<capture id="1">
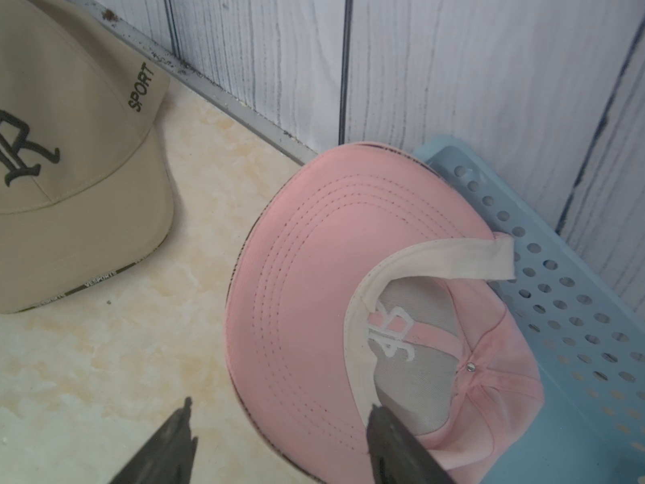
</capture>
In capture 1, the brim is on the left.
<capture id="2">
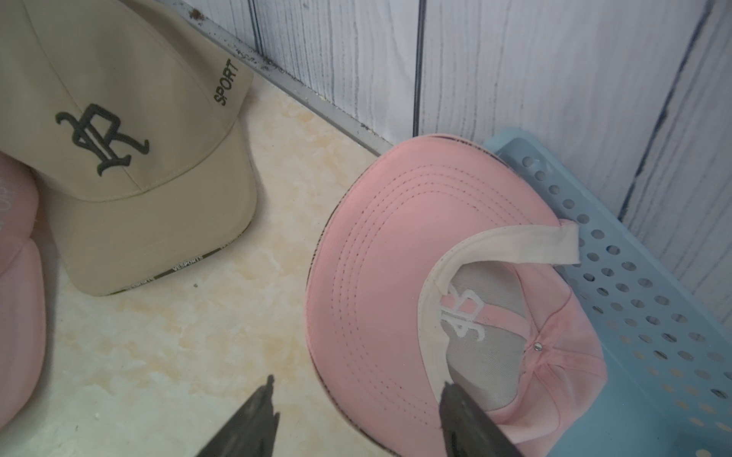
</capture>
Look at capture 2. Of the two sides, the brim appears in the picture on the left.
